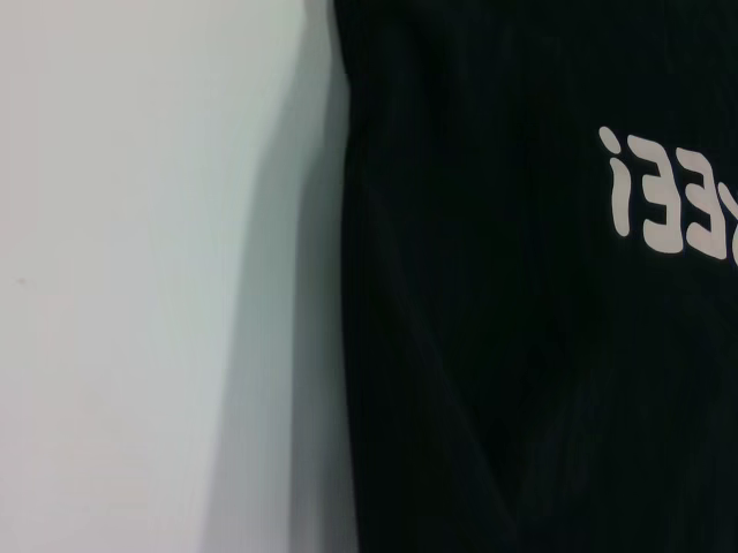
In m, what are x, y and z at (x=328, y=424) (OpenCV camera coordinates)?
(-0.009, 0.039, 0.189)

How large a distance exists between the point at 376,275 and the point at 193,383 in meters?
0.056

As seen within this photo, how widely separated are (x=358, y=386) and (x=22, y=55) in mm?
113

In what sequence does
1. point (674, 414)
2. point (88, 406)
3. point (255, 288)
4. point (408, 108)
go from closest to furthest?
point (88, 406)
point (255, 288)
point (408, 108)
point (674, 414)

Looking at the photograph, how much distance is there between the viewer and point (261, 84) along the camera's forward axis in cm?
19.9

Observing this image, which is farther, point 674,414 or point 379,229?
point 674,414

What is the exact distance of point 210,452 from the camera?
16.7 cm

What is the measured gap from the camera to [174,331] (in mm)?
168

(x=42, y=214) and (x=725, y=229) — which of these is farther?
(x=725, y=229)

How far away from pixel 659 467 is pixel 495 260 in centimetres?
10.4

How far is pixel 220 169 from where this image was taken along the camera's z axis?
18.5 cm

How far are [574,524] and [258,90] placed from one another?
6.58 inches

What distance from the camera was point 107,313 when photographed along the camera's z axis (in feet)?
0.523

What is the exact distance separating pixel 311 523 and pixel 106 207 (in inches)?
3.66

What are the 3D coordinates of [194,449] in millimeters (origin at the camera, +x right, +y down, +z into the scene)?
(-39, 40, 165)

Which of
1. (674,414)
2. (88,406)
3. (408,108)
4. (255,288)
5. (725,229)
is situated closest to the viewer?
(88,406)

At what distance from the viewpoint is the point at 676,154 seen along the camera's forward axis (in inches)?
12.95

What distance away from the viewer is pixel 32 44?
162mm

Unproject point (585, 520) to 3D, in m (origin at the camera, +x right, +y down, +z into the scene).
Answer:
(0.073, 0.079, 0.232)

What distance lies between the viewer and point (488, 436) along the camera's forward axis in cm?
21.2

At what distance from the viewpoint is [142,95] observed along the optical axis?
17.6cm

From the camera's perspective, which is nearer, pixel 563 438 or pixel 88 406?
pixel 88 406

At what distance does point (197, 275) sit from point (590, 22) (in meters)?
0.228
